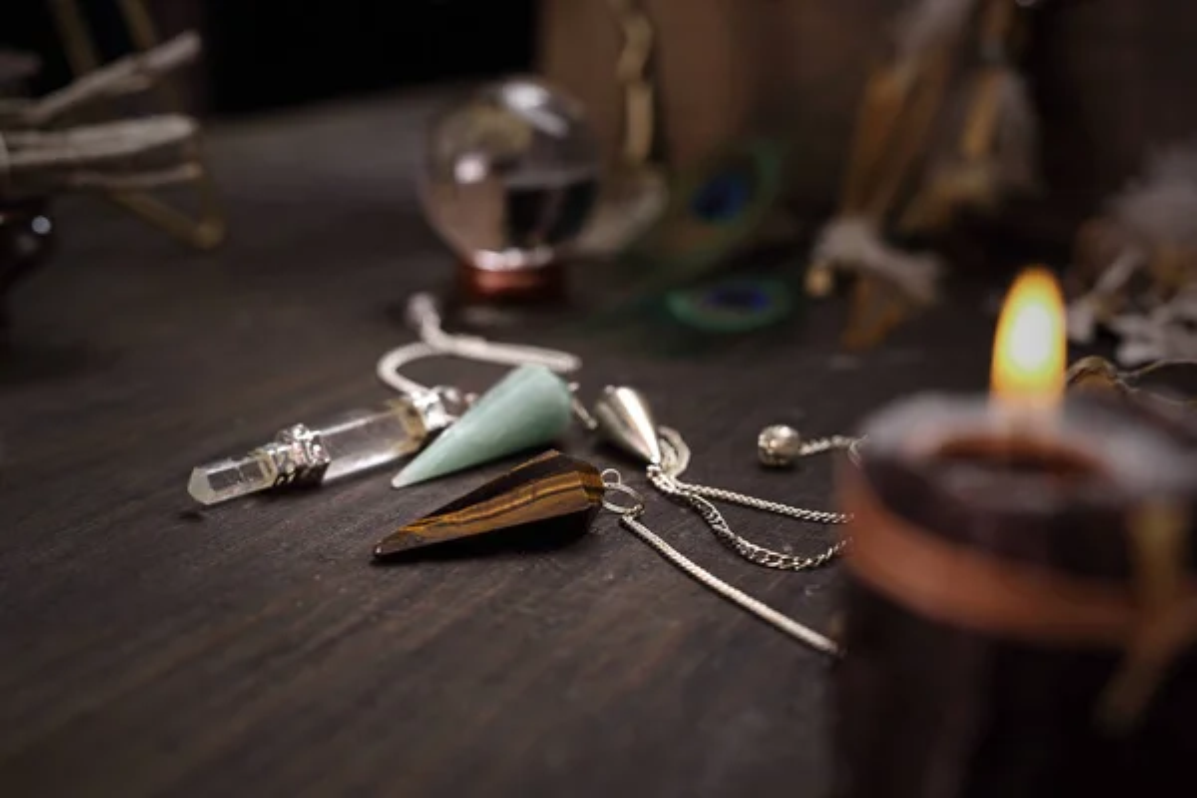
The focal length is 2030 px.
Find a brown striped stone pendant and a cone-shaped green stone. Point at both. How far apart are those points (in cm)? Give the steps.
Brown striped stone pendant: at (509, 503), depth ≈ 33.5 cm
Cone-shaped green stone: at (497, 425), depth ≈ 37.2 cm
Difference in the image plane ≈ 1.3 cm
Depth difference = 37.2 − 33.5 = 3.7 cm
Distance = √(difference in the image plane² + depth difference²) = √(1.3² + 3.7²) = 3.9 cm
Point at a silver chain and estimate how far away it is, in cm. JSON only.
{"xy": [705, 575], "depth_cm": 32.9}
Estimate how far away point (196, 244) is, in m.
0.515
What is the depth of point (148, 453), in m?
0.380
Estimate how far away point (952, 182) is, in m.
0.509
